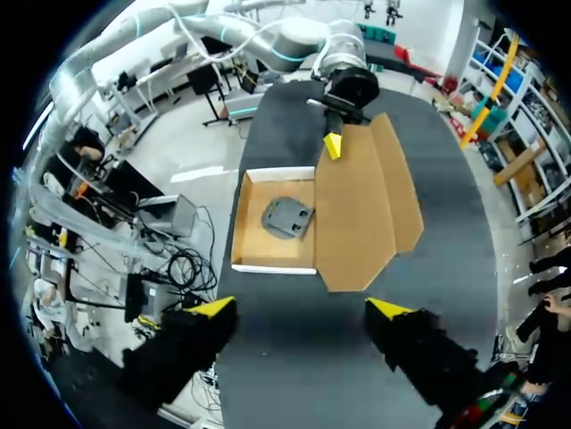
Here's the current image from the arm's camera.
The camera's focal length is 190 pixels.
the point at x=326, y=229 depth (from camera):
29 cm.
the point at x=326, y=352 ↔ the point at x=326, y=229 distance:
22 cm.
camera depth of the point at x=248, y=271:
33 cm.
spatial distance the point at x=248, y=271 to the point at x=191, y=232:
98 cm.
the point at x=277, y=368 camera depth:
27 cm.
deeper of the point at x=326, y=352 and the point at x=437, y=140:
The point at x=437, y=140.
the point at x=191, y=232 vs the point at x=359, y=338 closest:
The point at x=359, y=338.
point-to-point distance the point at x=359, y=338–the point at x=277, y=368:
16 cm.
